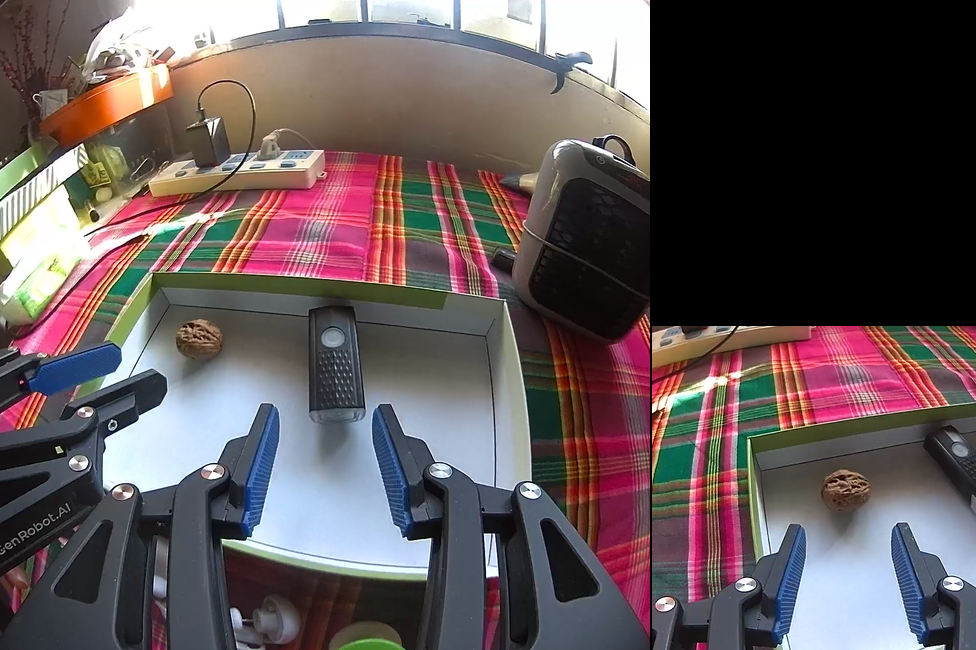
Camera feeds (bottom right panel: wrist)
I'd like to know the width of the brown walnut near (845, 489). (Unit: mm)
30 mm
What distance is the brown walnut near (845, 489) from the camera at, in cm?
15.9 cm
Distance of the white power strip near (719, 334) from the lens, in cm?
28.7 cm
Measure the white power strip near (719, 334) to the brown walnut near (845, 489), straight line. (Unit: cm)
26.3 cm
